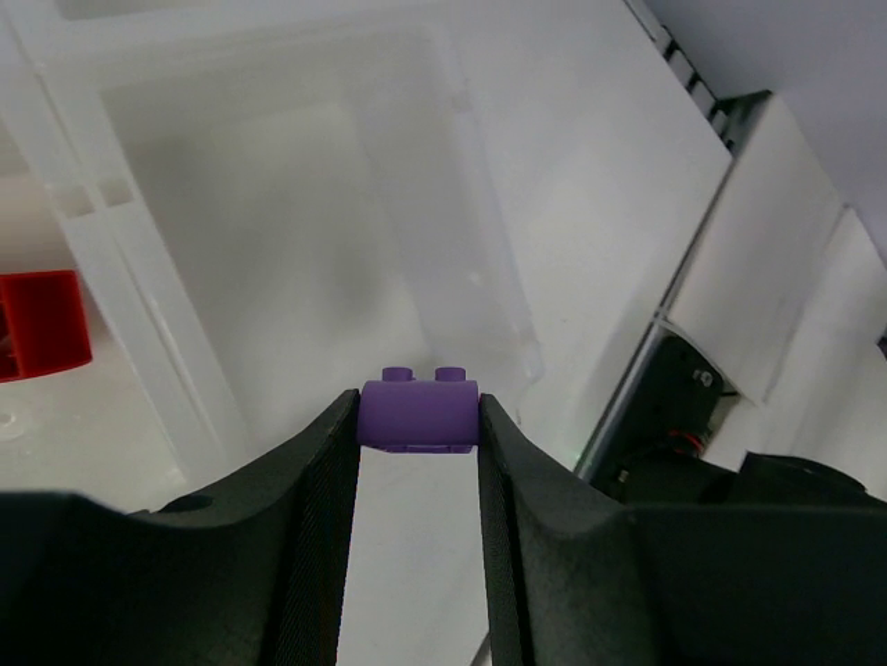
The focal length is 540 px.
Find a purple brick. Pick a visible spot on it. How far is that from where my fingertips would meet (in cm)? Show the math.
Where the fingertips would meet: pixel (420, 401), depth ≈ 14.9 cm
Purple brick: pixel (416, 411), depth ≈ 13.8 cm
Ahead = object depth - fingertip depth = 13.8 - 14.9 = -1.1 cm
Right of the fingertips ≈ 0.0 cm
Down from the fingertips ≈ 0.1 cm
Total distance = √(ahead² + right² + down²) = √((-1.1)² + 0.0² + 0.1²) = 1.1 cm
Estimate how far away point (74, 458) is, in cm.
20.6
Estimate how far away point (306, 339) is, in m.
0.245
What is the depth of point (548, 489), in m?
0.083
